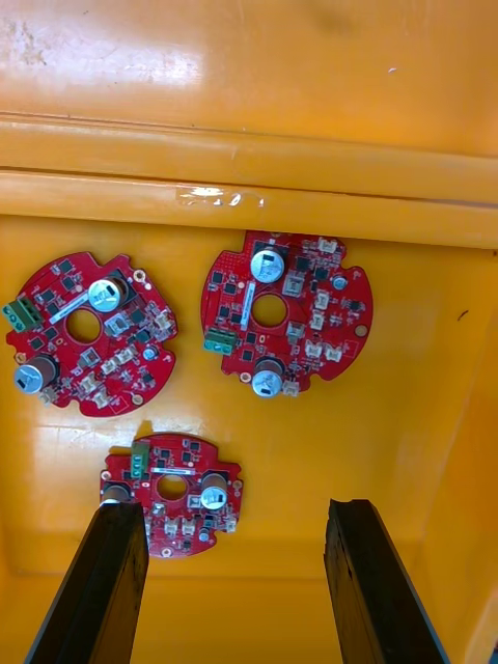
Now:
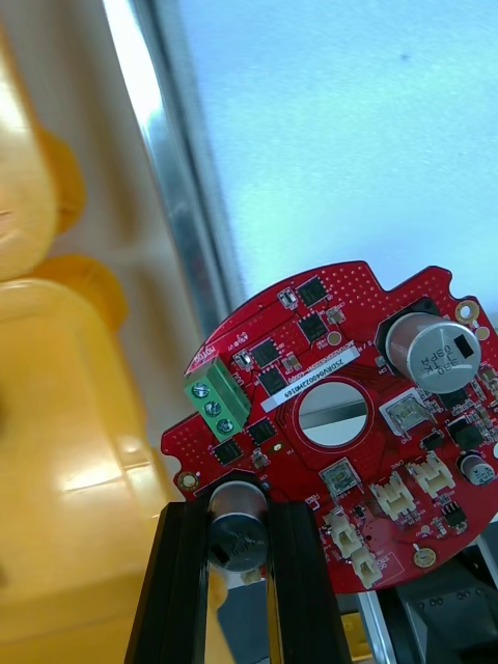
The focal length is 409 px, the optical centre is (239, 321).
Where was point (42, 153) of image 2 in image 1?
out of view
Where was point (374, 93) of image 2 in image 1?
out of view
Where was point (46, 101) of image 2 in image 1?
out of view
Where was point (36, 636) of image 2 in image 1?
[231, 577]
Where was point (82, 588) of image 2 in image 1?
[304, 542]
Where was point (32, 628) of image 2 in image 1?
[233, 568]
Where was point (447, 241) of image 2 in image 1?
out of view
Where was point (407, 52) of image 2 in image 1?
out of view
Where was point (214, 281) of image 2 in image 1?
out of view
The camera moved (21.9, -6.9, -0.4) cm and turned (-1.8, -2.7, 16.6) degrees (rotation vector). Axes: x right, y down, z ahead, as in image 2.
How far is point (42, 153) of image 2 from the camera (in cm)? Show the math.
Same point in image 1: out of view, so can't triangulate
Depth ≈ 18.0 cm
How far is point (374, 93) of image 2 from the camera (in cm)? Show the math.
Same point in image 1: out of view, so can't triangulate
Depth ≈ 19.0 cm
